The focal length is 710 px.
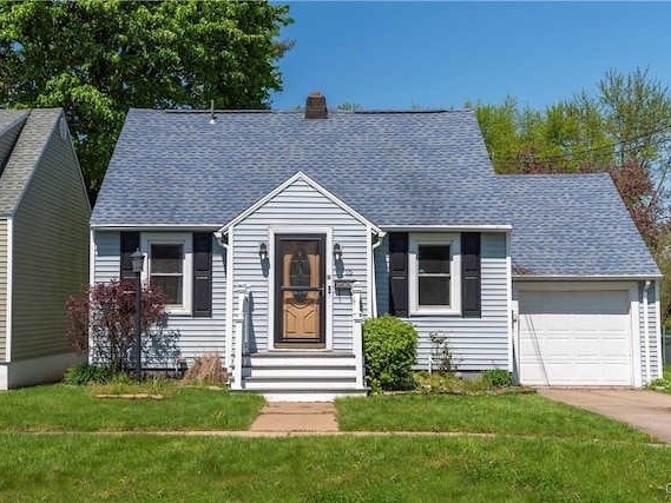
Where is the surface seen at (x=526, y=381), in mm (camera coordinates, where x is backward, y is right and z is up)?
(-15418, 4125, -2800)

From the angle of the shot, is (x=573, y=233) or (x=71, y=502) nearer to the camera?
(x=71, y=502)

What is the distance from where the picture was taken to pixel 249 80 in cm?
2575

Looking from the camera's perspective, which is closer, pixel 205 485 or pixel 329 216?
pixel 205 485

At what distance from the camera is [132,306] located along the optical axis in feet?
44.8

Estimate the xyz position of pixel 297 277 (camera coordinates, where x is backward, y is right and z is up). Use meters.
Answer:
(-13.40, -0.71, -0.49)

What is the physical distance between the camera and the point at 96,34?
23038 millimetres

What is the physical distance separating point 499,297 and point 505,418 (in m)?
4.98

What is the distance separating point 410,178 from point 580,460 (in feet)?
29.2

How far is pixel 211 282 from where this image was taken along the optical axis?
14.2 m

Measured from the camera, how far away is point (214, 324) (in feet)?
46.2

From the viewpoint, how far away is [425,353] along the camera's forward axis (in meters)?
14.1

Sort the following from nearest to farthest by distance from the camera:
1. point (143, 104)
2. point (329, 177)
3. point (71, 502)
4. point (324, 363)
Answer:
point (71, 502) < point (324, 363) < point (329, 177) < point (143, 104)

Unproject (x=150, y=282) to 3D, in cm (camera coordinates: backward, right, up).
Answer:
(-1414, -366, -61)

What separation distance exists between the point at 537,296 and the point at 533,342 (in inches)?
39.3

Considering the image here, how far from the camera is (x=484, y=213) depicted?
14302mm

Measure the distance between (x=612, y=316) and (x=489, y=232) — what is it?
11.8 feet

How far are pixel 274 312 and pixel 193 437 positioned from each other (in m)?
5.08

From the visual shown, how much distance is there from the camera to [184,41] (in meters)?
23.1

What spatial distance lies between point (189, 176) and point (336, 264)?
426 centimetres

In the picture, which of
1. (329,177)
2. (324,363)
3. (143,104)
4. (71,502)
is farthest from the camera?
(143,104)

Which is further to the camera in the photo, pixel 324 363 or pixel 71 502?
pixel 324 363

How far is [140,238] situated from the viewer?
46.7 ft
